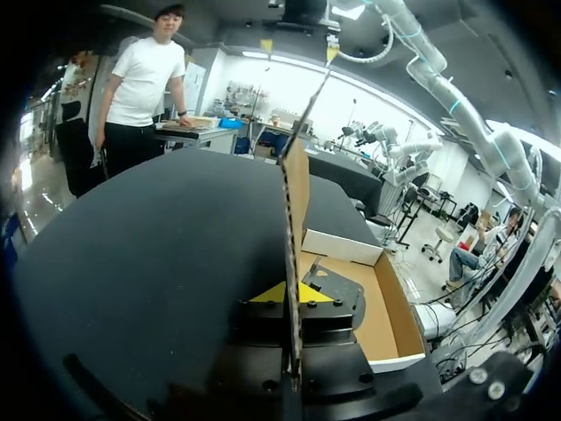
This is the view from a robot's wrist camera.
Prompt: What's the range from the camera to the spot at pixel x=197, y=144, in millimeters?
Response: 1178

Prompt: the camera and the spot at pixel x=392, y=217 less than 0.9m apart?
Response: No.

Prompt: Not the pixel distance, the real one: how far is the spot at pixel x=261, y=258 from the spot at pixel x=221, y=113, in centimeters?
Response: 463.1

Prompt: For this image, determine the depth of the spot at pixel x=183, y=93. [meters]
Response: 1.042

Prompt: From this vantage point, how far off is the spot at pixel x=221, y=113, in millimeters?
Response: 3943

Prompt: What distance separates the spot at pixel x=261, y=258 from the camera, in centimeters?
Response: 26.5

